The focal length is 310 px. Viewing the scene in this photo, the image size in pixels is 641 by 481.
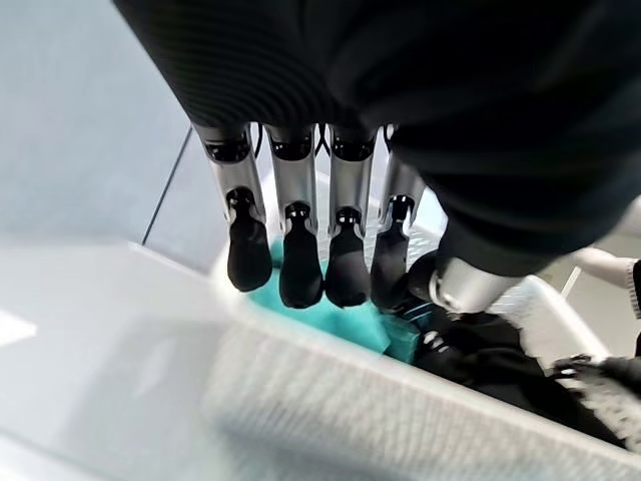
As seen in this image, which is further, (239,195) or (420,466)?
(420,466)

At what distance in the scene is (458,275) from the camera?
3.43 inches

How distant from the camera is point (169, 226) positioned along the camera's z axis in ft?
2.022

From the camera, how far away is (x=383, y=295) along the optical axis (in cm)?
13.4

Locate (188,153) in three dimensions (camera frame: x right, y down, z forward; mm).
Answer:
(-260, -197, 591)

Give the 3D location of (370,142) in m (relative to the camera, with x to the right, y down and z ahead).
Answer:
(0.017, -0.045, 0.123)

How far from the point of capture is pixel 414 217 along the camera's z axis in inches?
5.43

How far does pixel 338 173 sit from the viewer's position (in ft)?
0.435

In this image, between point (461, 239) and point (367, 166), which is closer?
point (461, 239)

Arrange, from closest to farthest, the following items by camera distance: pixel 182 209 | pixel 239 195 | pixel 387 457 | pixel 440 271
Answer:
pixel 440 271 → pixel 239 195 → pixel 387 457 → pixel 182 209

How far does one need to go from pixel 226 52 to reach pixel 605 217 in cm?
7.9

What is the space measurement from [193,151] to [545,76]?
2.085ft

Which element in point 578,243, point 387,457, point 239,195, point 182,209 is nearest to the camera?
point 578,243

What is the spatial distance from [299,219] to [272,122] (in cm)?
6.5

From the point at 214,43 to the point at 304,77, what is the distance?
19mm

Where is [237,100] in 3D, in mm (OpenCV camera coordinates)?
(-22, -39, 77)

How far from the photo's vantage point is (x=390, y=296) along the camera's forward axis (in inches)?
5.28

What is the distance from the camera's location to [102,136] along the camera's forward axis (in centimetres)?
57.8

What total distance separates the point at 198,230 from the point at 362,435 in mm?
519

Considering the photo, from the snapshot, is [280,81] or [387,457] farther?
[387,457]

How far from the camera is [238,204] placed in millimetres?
128

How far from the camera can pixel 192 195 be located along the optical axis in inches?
23.99
